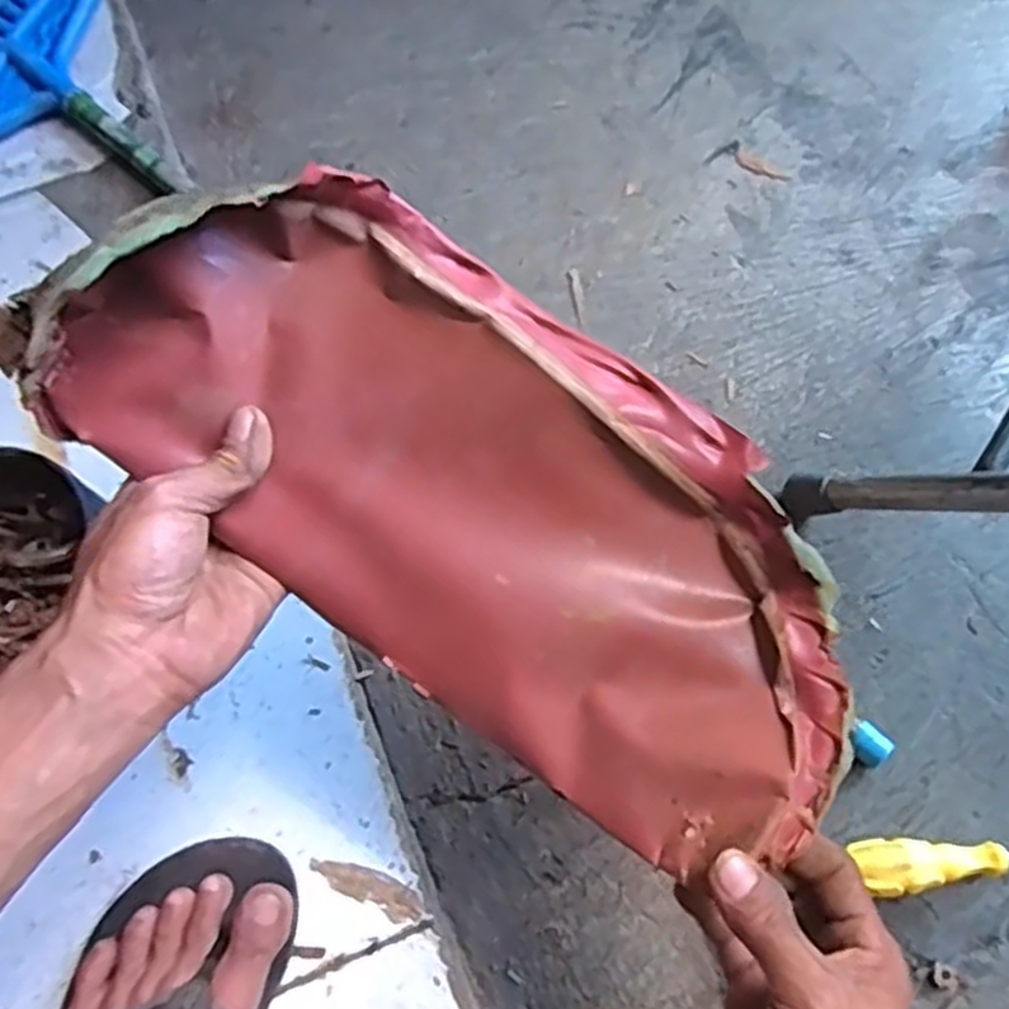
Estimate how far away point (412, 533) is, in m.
0.358
